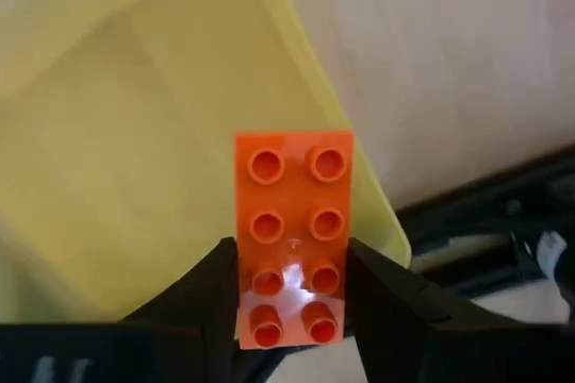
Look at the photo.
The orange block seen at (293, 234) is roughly 3 cm across.
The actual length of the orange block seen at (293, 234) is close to 6 cm.
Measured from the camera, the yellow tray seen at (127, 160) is 22 cm away.
